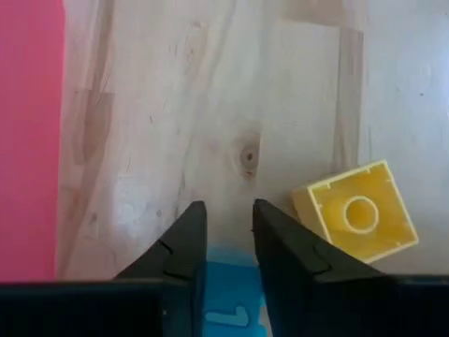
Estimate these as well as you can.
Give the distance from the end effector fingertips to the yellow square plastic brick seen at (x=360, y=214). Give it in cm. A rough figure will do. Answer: 5 cm
